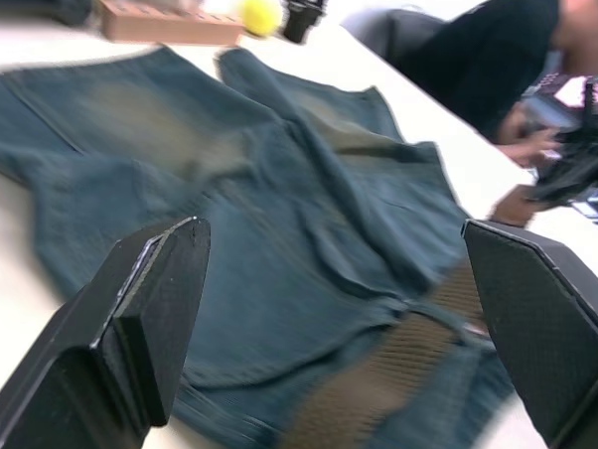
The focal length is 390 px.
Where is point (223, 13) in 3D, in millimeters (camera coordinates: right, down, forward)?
(-116, -322, 598)

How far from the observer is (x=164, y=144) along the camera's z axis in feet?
1.207

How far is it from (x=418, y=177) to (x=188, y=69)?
316 mm

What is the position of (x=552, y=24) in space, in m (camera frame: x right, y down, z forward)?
(0.572, -0.451, 0.864)

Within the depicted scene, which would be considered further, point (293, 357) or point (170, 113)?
point (170, 113)

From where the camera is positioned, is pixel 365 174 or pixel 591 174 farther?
pixel 365 174

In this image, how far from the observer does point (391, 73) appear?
826 millimetres

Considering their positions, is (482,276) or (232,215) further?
(232,215)

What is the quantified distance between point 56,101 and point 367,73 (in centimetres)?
57.2

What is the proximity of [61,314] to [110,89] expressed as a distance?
0.405 metres

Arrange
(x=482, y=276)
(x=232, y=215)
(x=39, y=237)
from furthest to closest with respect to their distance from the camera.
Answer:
(x=232, y=215)
(x=39, y=237)
(x=482, y=276)

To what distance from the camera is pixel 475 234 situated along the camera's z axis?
0.319ft

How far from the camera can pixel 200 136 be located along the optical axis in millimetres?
394

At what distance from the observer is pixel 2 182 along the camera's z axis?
0.273m

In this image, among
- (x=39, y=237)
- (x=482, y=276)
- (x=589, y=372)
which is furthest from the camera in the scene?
(x=39, y=237)

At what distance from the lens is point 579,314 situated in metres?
0.061

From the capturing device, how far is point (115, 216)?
0.891 ft

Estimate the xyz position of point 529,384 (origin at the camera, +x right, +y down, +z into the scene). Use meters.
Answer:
(0.045, 0.031, 0.074)

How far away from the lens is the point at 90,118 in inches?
14.03

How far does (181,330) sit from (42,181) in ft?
0.802

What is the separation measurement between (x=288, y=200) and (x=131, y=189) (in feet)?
0.438

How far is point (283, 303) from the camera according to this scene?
0.282 metres

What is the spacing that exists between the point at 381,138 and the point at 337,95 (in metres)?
0.119
